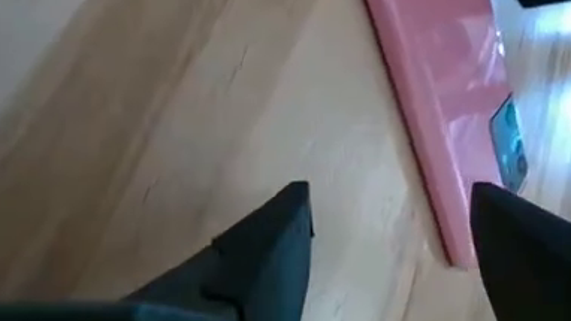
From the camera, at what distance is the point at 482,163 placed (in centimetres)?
17.9

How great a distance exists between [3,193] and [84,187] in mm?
11

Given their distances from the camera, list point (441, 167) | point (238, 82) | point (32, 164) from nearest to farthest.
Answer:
point (32, 164) < point (238, 82) < point (441, 167)

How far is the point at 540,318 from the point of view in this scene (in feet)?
0.237

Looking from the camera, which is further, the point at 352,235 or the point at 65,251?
the point at 352,235

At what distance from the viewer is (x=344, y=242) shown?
0.132 metres

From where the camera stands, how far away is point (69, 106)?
0.085 m

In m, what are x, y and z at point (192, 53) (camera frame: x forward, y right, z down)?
(0.099, -0.018, -0.022)

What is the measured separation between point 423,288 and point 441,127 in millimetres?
54

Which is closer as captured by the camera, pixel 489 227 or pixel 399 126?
pixel 489 227

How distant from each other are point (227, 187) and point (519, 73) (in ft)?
0.577

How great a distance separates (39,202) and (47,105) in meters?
0.015

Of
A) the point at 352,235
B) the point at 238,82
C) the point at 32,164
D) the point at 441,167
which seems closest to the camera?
the point at 32,164

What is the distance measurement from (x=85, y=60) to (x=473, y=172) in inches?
5.43

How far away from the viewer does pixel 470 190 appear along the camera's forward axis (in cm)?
17.2

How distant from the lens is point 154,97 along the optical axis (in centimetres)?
9.5

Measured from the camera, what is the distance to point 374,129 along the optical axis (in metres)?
0.141

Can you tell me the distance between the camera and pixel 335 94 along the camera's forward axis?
130mm

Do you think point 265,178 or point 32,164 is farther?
point 265,178

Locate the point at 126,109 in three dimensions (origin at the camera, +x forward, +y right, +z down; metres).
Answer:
(0.091, -0.028, -0.009)

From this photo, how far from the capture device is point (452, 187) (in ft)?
0.534

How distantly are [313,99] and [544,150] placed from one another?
0.180m

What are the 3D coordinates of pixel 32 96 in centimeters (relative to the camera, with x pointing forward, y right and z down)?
(8.1, -3.9, -1.0)
